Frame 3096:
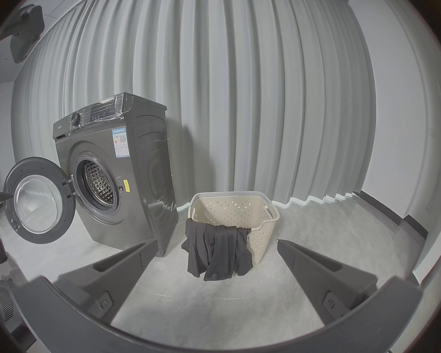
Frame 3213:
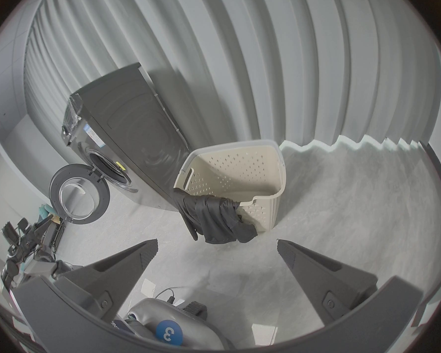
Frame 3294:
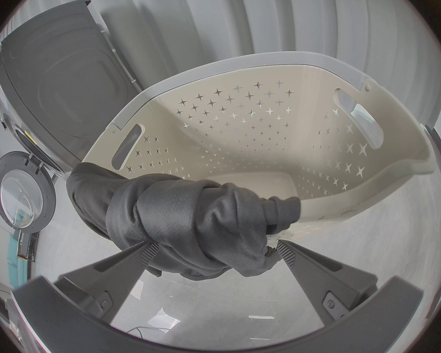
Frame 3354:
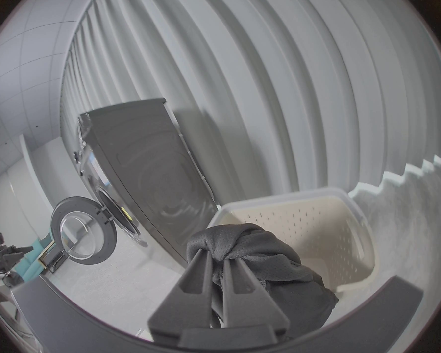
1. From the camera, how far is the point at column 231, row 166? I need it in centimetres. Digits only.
75.9
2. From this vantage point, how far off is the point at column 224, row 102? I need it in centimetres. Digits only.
62.0
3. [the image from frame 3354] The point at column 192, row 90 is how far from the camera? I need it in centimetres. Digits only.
64.8
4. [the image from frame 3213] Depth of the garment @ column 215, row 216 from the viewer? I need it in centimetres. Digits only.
40.2
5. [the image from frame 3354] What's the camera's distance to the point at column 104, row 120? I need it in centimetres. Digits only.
30.5
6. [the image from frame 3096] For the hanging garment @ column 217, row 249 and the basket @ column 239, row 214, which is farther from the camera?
basket
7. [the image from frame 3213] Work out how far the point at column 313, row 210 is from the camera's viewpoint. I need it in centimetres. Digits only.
55.7
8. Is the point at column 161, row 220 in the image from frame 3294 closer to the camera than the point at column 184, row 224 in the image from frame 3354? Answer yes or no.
Yes.
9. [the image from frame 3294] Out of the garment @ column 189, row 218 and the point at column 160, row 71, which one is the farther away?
point at column 160, row 71
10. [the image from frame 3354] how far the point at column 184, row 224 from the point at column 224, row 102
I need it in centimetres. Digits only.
62.9
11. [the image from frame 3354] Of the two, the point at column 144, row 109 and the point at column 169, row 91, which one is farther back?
point at column 169, row 91
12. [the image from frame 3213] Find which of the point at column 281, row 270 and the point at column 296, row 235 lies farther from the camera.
point at column 296, row 235
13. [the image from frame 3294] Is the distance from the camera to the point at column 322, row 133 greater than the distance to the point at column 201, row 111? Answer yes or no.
No.
